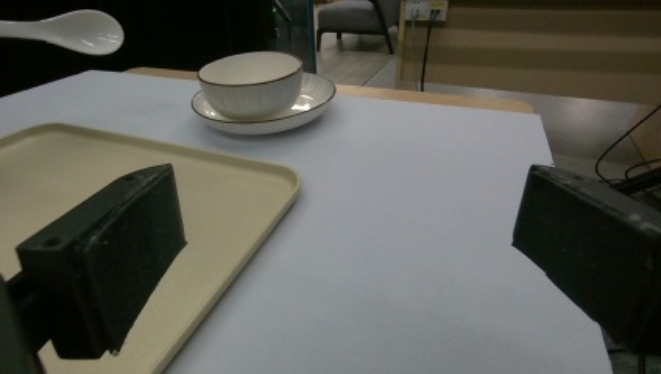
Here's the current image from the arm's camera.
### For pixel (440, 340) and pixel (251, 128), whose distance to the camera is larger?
pixel (251, 128)

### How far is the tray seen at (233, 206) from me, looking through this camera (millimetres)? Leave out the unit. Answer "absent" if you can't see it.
284

